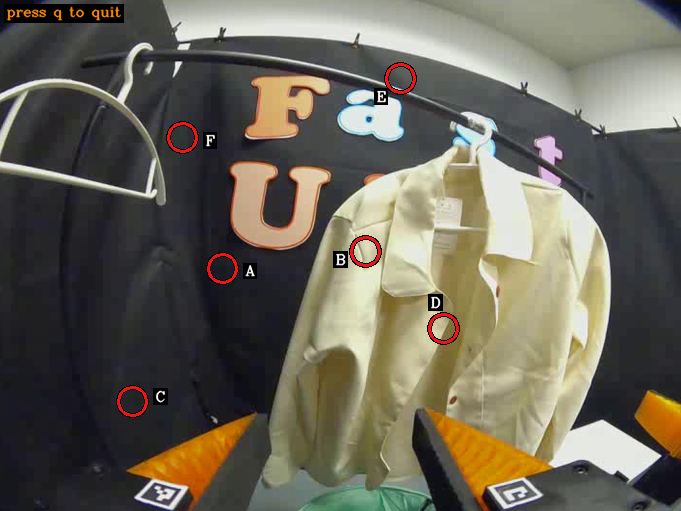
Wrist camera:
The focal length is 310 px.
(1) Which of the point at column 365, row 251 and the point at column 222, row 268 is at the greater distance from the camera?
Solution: the point at column 222, row 268
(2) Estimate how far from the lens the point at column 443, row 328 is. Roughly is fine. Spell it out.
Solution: forty centimetres
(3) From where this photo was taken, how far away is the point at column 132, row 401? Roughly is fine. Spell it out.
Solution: sixty-seven centimetres
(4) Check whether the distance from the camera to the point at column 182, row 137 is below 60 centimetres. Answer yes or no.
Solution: no
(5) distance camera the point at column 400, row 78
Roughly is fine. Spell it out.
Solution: ninety-nine centimetres
